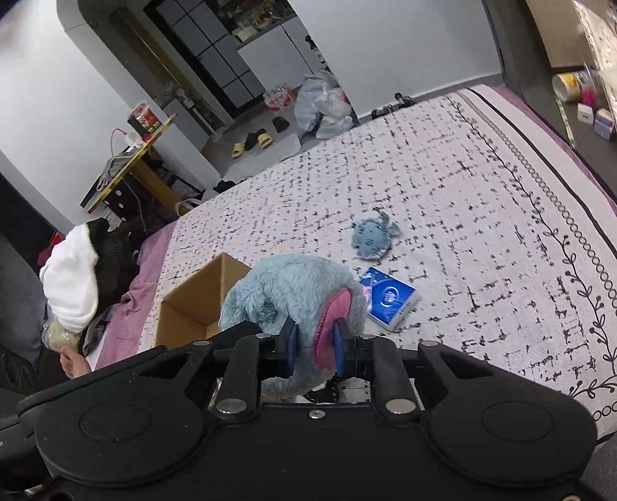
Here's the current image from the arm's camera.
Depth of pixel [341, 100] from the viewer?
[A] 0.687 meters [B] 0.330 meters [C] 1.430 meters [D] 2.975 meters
C
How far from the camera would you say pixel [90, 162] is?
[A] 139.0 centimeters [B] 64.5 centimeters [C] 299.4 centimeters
A
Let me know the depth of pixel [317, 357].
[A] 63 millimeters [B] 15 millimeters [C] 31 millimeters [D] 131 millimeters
D
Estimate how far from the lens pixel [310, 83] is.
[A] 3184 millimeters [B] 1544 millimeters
B
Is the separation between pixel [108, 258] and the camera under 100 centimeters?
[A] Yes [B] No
A
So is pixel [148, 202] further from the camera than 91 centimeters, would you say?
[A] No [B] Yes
B
